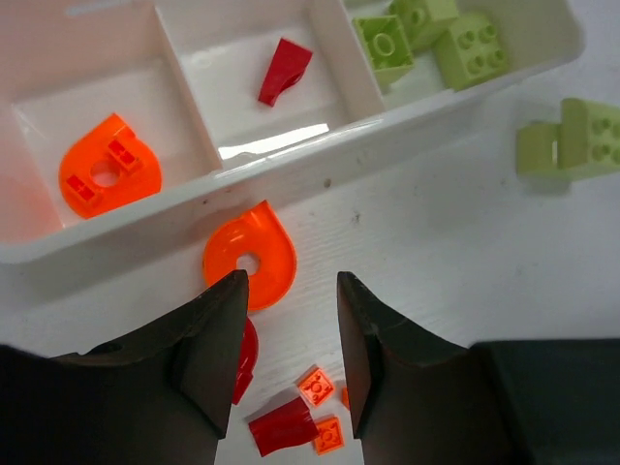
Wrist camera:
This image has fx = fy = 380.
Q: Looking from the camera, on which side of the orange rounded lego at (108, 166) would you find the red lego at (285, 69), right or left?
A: right
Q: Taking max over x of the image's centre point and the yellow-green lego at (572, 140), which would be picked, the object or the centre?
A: the object
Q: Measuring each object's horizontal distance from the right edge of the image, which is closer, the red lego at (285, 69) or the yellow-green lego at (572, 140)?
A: the yellow-green lego
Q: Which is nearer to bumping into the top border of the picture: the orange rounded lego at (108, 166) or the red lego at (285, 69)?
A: the red lego
